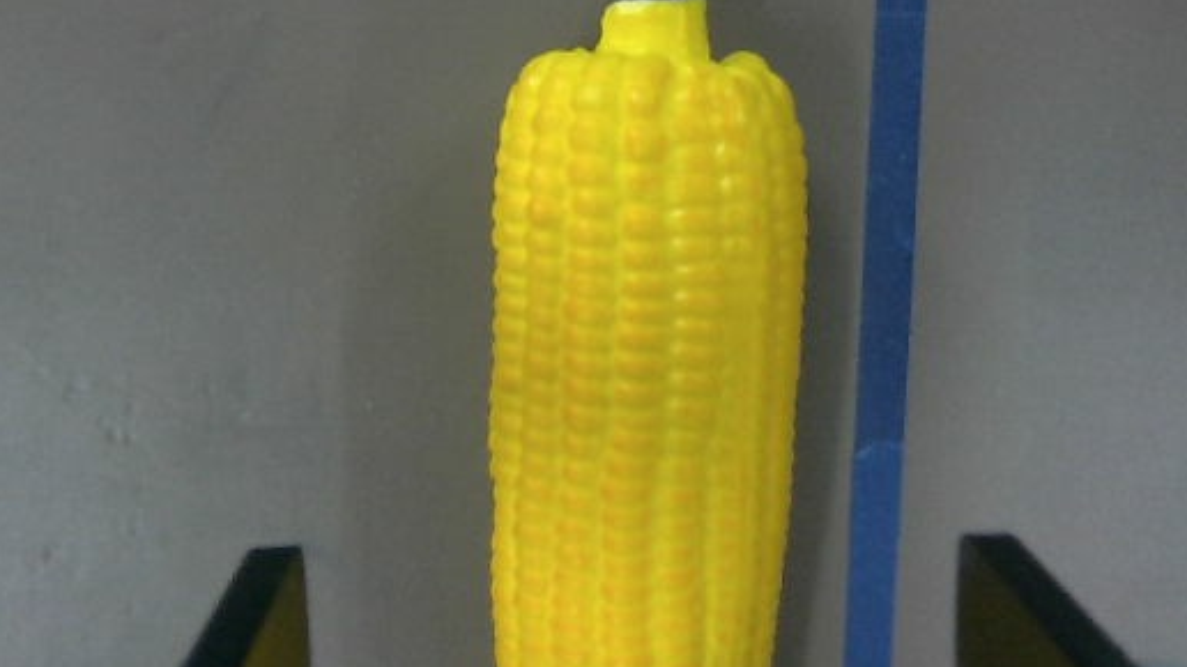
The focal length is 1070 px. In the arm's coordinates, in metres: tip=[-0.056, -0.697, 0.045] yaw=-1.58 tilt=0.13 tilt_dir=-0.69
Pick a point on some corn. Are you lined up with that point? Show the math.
Corn: pixel (649, 166)
Going straight down, the gripper lands at: (624, 565)
Error right in the picture ~ 0.003 m
Error up in the picture ~ 0.060 m
Picture right, in the arm's axes = (cos(yaw), sin(yaw)) = (cos(-1.58), sin(-1.58)) = (-0.009, -1.000)
Picture up, in the arm's axes = (-sin(yaw), cos(yaw)) = (1.000, -0.009)
Move = error right * picture right + error up * picture up = 0.003 * (-0.009, -1.000) + 0.060 * (1.000, -0.009) = (0.060, -0.004) m
New position = tip + move = (-0.056, -0.697) + (0.060, -0.004) = (0.004, -0.701) m
Length of the move = sqrt(0.060**2 + (-0.004)**2) = 0.060 m
Lined up (within 0.02 m)? 0.060 >= 0.02, so no
